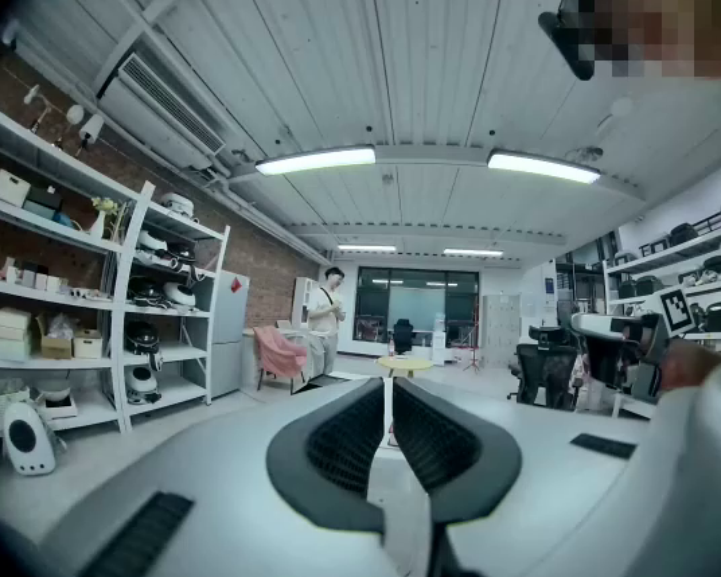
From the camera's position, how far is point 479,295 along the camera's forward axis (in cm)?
478.6

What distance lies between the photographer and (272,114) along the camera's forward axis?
1.538 meters

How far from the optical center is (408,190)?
2.610 m

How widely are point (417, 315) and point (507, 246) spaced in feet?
9.048

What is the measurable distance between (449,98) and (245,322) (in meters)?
4.108

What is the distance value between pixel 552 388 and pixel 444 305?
3.872 metres

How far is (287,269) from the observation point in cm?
452.0

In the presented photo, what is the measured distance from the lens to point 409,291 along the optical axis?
5.220 meters

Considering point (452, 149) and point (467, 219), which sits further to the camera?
point (467, 219)

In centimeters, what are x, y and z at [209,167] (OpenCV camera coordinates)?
(-186.1, -141.0, 194.6)

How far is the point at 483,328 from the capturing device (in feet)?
15.118

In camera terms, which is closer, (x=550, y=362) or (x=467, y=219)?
(x=550, y=362)

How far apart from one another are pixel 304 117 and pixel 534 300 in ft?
20.652

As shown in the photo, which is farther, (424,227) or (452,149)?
(424,227)

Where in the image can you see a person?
[328,312]

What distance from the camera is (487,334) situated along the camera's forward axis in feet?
14.571

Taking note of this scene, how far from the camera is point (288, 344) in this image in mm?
3152

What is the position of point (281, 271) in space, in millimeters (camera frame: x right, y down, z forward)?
(-1724, -370, 4342)
